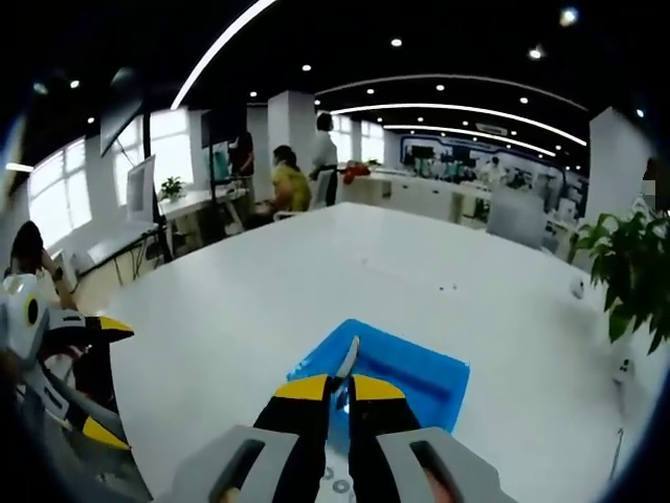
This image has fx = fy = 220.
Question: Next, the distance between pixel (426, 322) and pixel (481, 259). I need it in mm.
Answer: 368 mm.

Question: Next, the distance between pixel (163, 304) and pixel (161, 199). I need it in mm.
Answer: 2968 mm.

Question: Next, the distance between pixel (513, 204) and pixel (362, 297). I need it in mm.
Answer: 1419 mm.

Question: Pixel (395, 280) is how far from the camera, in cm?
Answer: 46.6 cm.

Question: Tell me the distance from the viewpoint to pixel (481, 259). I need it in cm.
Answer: 55.8 cm.

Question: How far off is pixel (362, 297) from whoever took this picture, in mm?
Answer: 413 mm.

